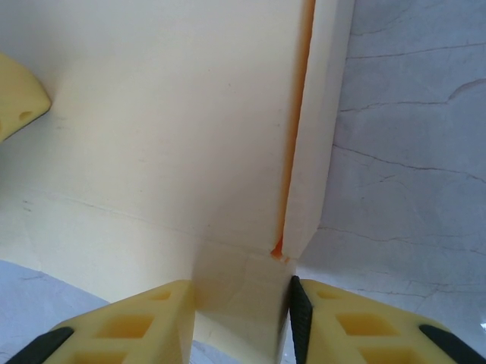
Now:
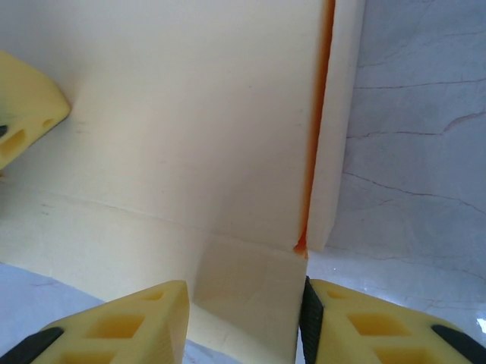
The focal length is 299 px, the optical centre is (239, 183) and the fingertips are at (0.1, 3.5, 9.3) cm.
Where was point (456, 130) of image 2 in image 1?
[462, 97]
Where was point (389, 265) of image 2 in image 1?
[391, 247]
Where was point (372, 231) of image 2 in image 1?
[373, 211]
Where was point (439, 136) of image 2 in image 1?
[443, 105]
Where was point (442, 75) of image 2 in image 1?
[446, 39]
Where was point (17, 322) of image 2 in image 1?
[7, 318]
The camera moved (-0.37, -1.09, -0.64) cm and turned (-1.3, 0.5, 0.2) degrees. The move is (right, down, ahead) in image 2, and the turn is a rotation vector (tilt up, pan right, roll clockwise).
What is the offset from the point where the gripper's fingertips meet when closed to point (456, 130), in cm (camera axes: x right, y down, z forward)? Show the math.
Match in image 1: (462, 97)
Lens distortion: small
Corrected for the turn = (462, 97) rotated by (1.3, -0.5, -0.2) degrees = (459, 89)
Shift in y = 89 − 130 = -41 px
Pixels from centre = 89 − 183 = -94 px
Depth = (focal length × move down − pixels from centre × move ahead) / shift = (299 × (-1.09) − (-94) × (-0.64)) / (-41) = (-325.91 − 60.16) / (-41) = -386.07 / (-41) = 9.4 cm
Right of the camera = (x − centre x) × depth / focal length = (456 − 239) × 9.4 / 299 = 6.8 cm
Down from the camera = (y − centre y) × depth / focal length = (130 − 183) × 9.4 / 299 = -1.7 cm
Offset = (right, down, depth) − fingertips = (6.8, -1.7, 9.4) − (0.1, 3.5, 9.3) = (6.7, -5.2, 0.1) cm
Between the fingers? no
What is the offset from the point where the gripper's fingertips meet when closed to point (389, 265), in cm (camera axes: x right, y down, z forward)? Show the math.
Match in image 1: (391, 247)
Lens distortion: small
Corrected for the turn = (391, 247) rotated by (1.3, -0.5, -0.2) degrees = (387, 239)
Shift in y = 239 − 265 = -26 px
Pixels from centre = 239 − 183 = 56 px
Depth = (focal length × move down − pixels from centre × move ahead) / shift = (299 × (-1.09) − 56 × (-0.64)) / (-26) = (-325.91 − (-35.84)) / (-26) = -290.07 / (-26) = 11.2 cm
Right of the camera = (x − centre x) × depth / focal length = (389 − 239) × 11.2 / 299 = 5.6 cm
Down from the camera = (y − centre y) × depth / focal length = (265 − 183) × 11.2 / 299 = 3.1 cm
Offset = (right, down, depth) − fingertips = (5.6, 3.1, 11.2) − (0.1, 3.5, 9.3) = (5.5, -0.4, 1.9) cm
Between the fingers? no
